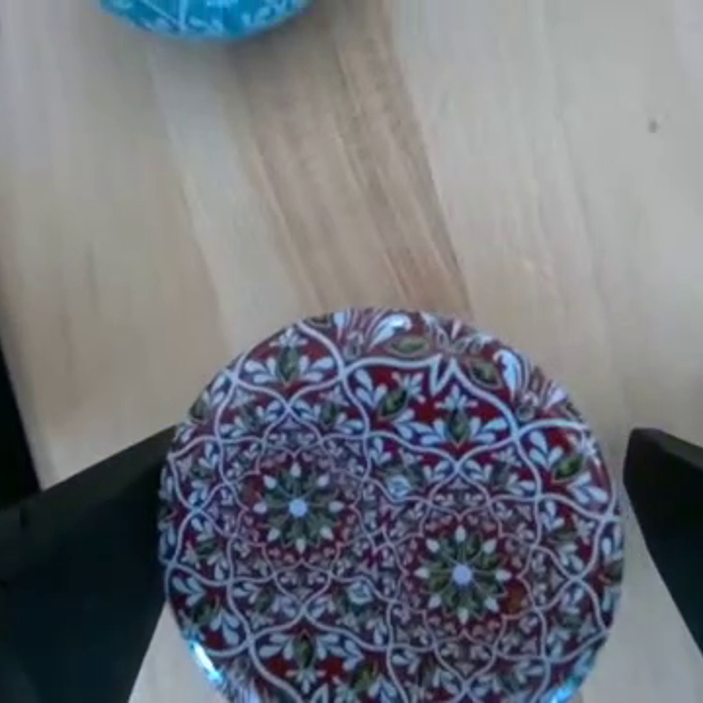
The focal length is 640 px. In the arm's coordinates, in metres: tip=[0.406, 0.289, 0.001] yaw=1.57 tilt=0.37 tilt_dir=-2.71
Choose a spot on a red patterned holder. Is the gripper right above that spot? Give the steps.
Red patterned holder: pixel (393, 510)
Spot straight below the gripper: (422, 458)
Error right in the picture ≈ -0.002 m
Error up in the picture ≈ -0.002 m
Picture right, in the arm's axes = (cos(yaw), sin(yaw)) = (cos(1.57), sin(1.57)) = (0.001, 1.000)
Picture up, in the arm's axes = (-sin(yaw), cos(yaw)) = (-1.000, 0.001)
Move = error right × picture right + error up × picture up = -0.002 × (0.001, 1.000) + (-0.002) × (-1.000, 0.001) = (0.002, -0.002) m
Target = tip + move = (0.406, 0.289) + (0.002, -0.002) = (0.408, 0.287) m
Distance to move = √(0.002² + (-0.002)²) = 0.003 m
Lined up (within 0.02 m)? 0.003 < 0.02, so yes
